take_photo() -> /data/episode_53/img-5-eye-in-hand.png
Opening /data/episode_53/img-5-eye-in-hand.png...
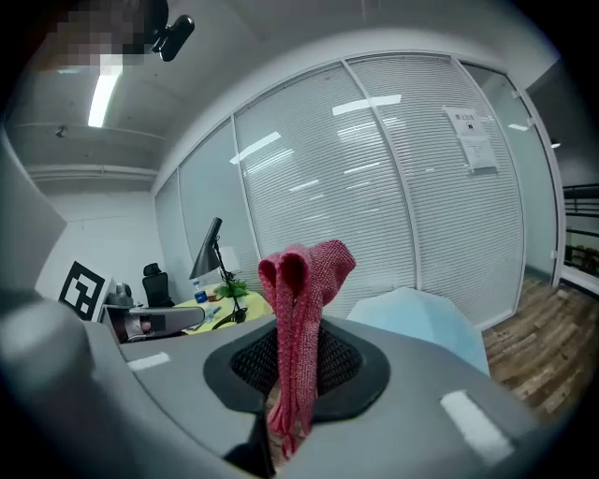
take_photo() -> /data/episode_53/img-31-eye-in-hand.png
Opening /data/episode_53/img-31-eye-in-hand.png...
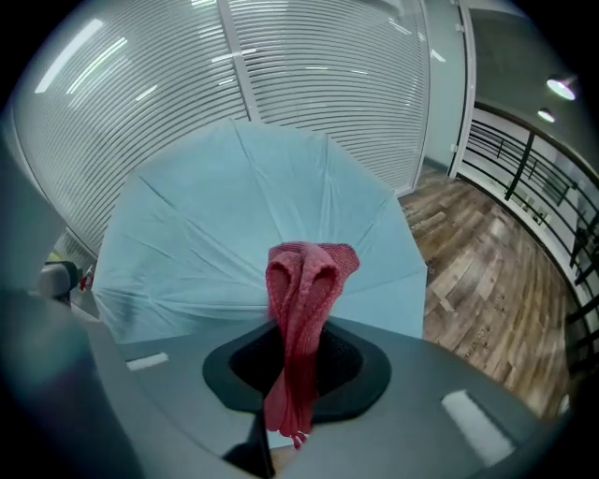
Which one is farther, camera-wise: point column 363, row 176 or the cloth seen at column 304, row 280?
Point column 363, row 176
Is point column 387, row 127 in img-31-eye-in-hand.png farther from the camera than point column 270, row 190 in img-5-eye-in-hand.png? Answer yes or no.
No
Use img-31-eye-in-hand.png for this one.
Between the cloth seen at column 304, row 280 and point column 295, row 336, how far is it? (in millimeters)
34 mm
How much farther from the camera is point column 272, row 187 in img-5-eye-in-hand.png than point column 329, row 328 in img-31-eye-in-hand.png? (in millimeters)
921 mm
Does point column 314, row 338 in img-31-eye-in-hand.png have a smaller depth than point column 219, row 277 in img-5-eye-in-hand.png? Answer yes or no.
Yes
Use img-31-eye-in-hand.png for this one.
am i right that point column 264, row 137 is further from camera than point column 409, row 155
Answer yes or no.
No
